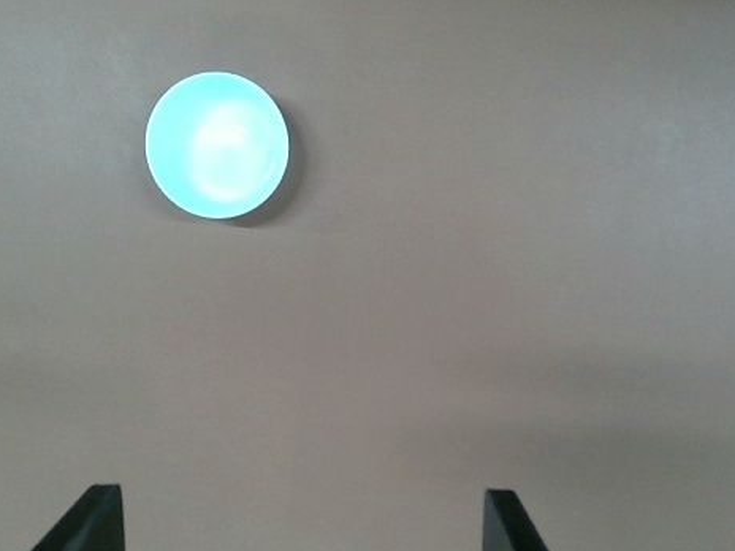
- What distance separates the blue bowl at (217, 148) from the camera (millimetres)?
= 543
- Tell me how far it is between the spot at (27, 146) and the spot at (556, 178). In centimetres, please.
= 48.2
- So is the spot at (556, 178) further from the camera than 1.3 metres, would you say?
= no
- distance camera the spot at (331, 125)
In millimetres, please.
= 549
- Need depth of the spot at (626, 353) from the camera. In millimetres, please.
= 574
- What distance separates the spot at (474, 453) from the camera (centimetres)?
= 58.5
